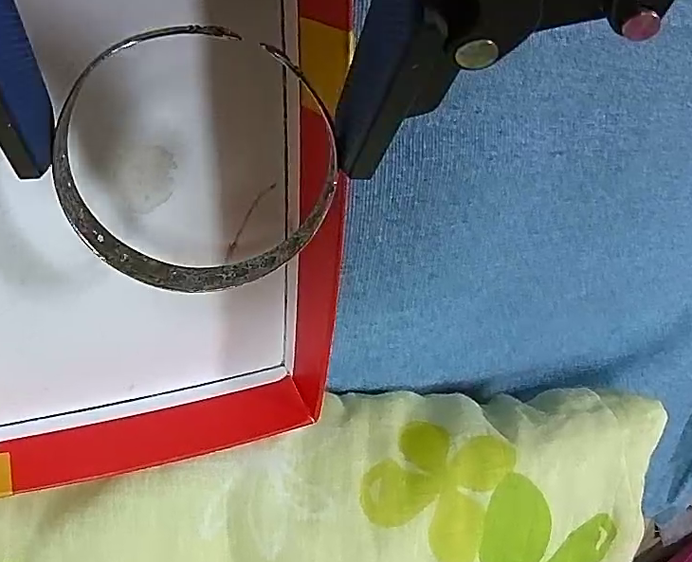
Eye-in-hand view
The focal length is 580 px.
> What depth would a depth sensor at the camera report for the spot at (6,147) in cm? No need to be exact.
The spot at (6,147) sits 9 centimeters from the camera.
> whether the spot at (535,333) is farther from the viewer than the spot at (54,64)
yes
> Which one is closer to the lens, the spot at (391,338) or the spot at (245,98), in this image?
Between the spot at (391,338) and the spot at (245,98), the one closer to the camera is the spot at (245,98).
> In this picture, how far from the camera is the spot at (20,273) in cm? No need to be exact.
Measured from the camera, the spot at (20,273) is 15 centimeters away.
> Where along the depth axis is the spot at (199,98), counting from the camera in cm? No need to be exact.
The z-distance from the camera to the spot at (199,98) is 15 centimeters.
